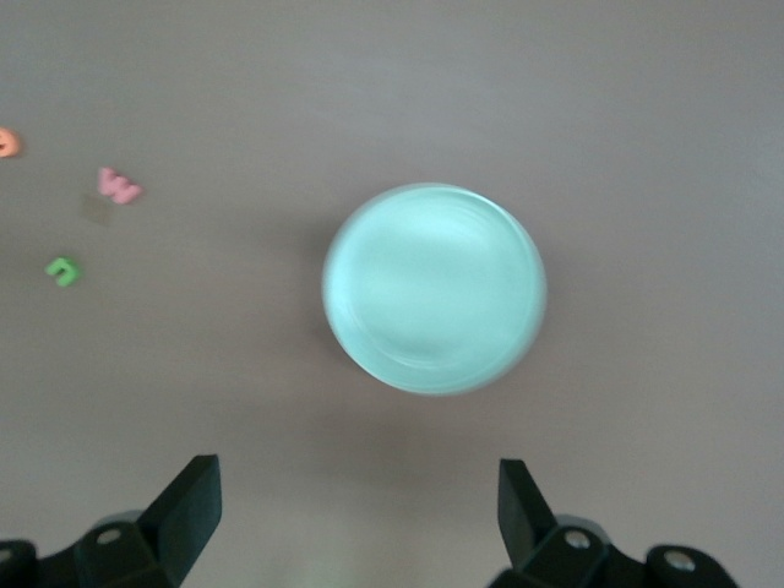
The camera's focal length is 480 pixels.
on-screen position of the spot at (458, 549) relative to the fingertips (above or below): below
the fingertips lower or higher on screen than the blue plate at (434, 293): lower
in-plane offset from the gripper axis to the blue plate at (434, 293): right: 5.2 cm, up: 2.7 cm
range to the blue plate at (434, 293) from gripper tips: 30.9 cm
